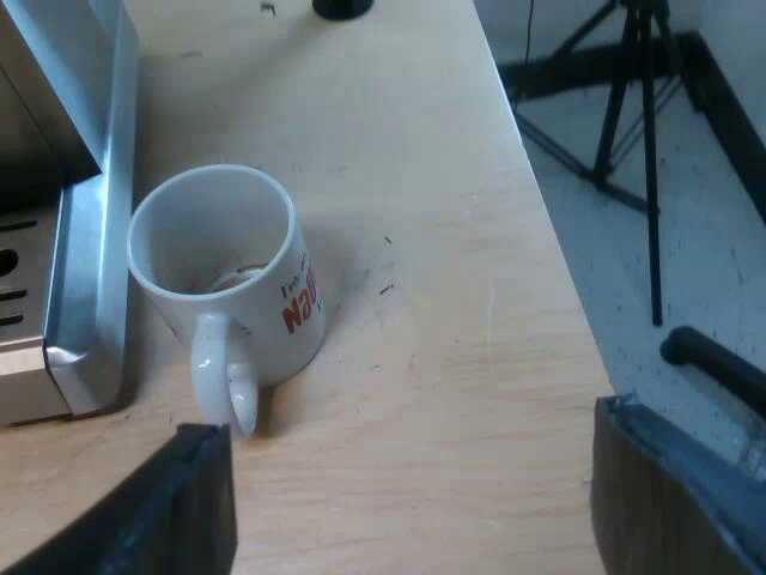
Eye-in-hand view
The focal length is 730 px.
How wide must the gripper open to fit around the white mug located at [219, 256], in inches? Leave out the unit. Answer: 3.0
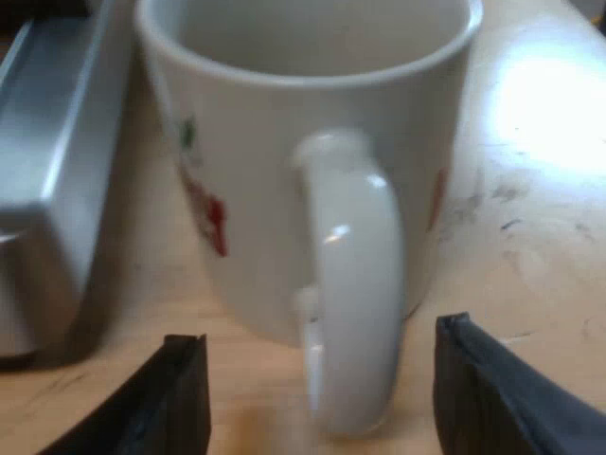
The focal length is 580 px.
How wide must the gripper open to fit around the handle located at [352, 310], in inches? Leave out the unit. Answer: 0.7
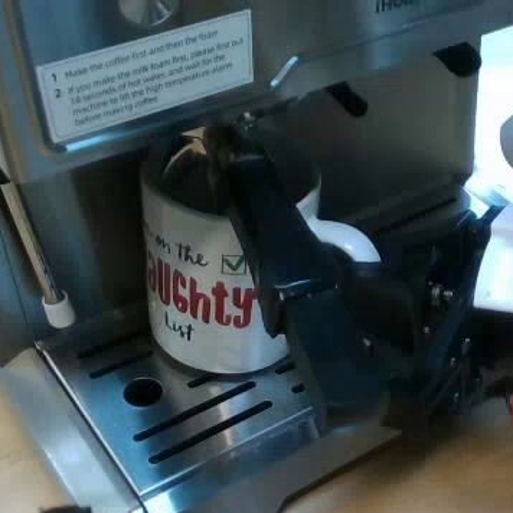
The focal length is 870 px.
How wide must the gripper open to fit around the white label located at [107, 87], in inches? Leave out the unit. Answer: 0.9
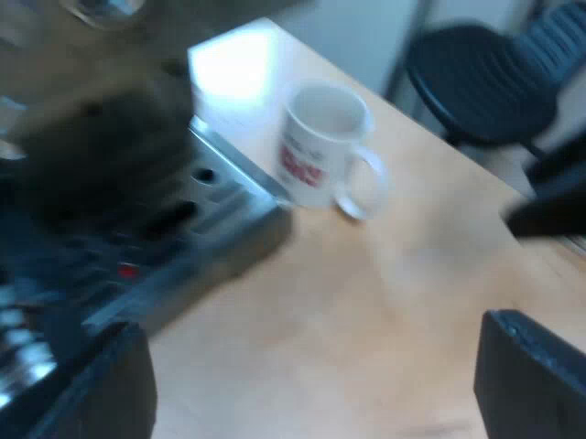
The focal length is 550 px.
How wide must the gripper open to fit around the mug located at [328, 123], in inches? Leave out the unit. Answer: 3.6
